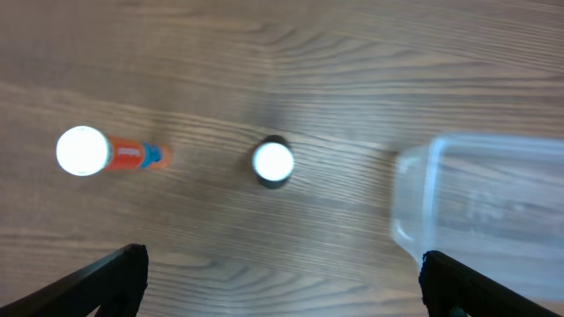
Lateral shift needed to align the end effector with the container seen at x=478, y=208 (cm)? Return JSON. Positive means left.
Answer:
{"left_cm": -23.0}
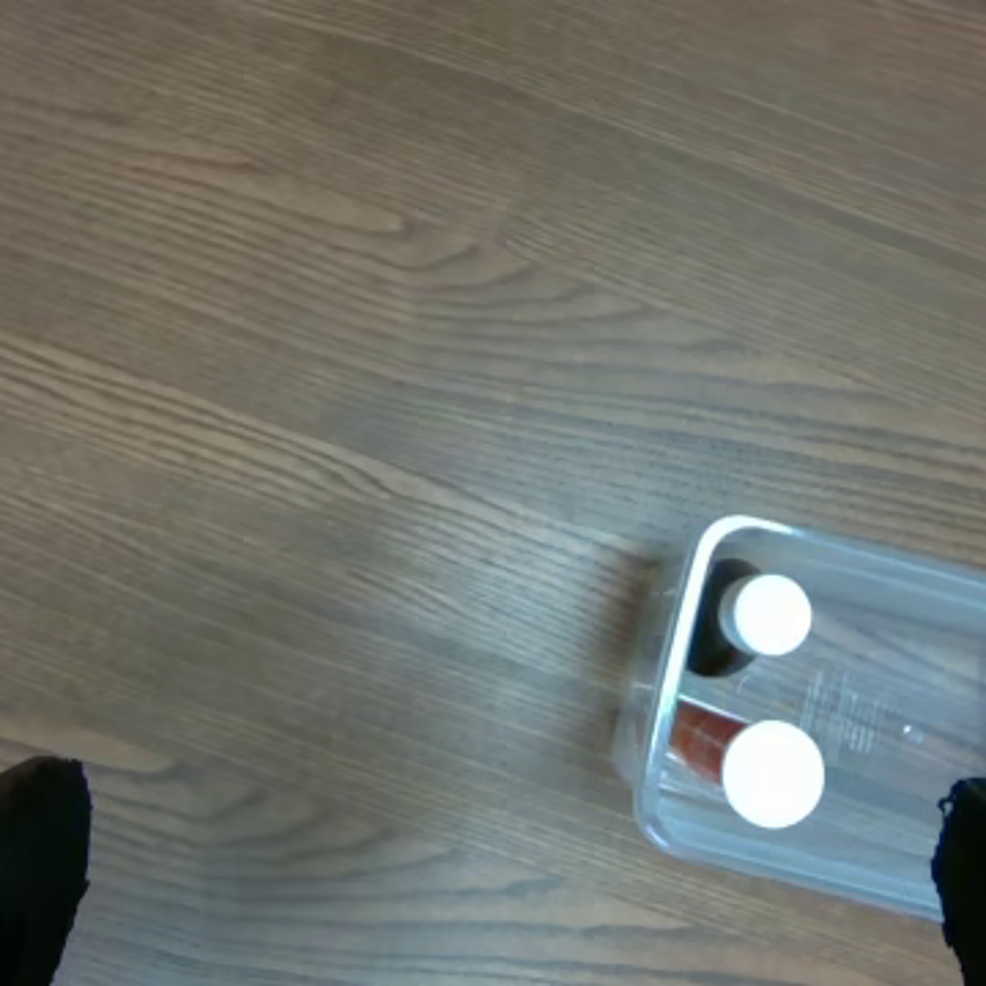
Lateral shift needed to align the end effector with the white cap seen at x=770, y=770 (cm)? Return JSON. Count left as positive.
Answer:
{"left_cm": -8.6}
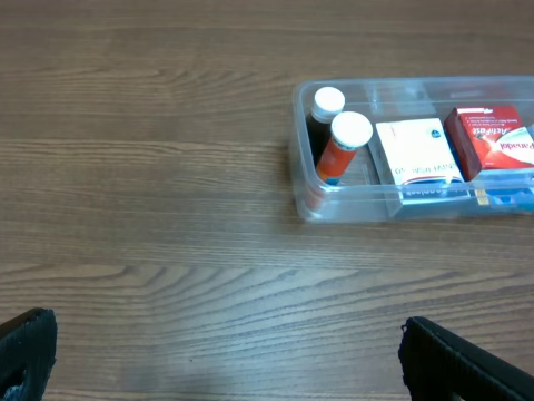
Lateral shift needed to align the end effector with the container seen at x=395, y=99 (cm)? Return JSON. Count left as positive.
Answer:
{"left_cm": -18.7}
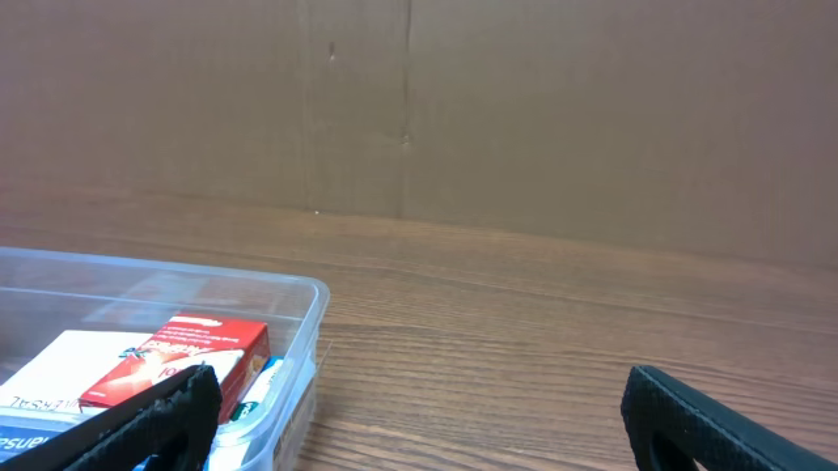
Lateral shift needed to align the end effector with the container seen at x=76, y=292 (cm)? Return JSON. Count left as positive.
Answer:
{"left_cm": 25.3}
